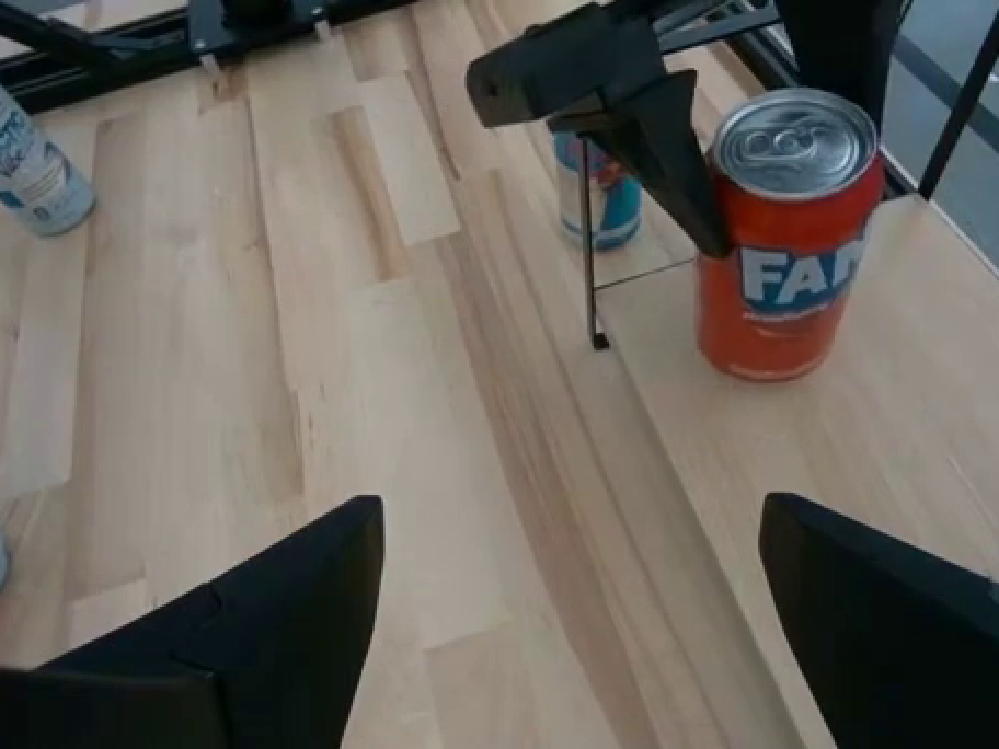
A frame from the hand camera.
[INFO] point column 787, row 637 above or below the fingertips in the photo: Below
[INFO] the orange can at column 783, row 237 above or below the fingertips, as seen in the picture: Above
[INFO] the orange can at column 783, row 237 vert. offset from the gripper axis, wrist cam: Up 2.1 centimetres
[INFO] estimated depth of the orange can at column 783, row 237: 25.1 centimetres
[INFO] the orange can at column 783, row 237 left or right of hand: Right
